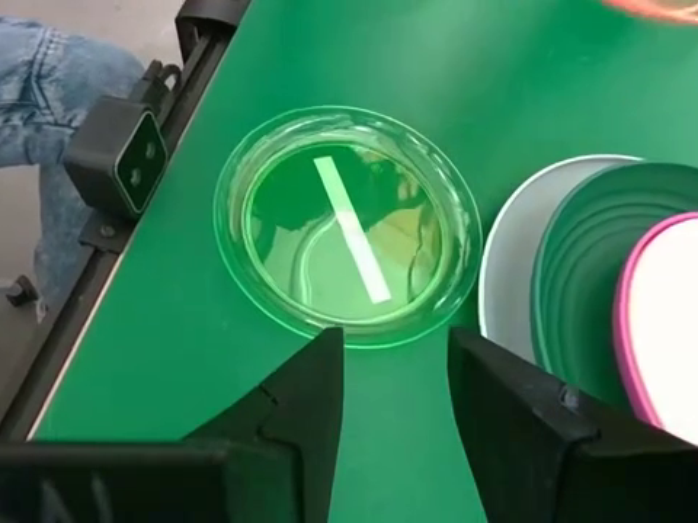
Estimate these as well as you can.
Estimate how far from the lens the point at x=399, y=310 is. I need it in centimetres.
about 27.0 cm

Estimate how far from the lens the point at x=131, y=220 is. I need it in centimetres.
about 26.2 cm

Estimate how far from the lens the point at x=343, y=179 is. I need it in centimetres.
about 30.1 cm

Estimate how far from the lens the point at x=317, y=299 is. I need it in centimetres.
about 26.5 cm

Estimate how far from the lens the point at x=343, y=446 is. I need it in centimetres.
about 23.6 cm

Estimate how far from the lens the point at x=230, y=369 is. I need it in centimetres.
about 24.2 cm

